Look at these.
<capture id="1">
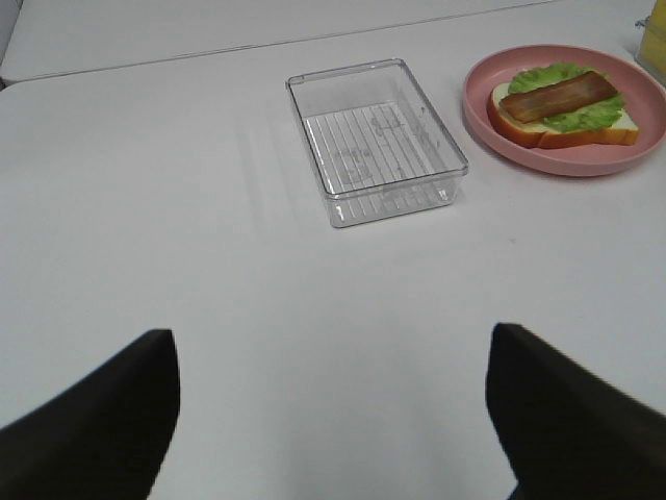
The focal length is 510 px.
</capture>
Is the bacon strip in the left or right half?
right
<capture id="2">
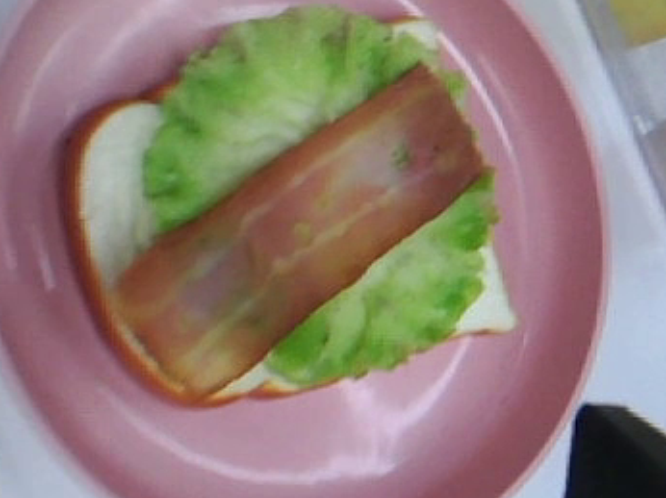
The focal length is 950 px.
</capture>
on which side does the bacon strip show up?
left
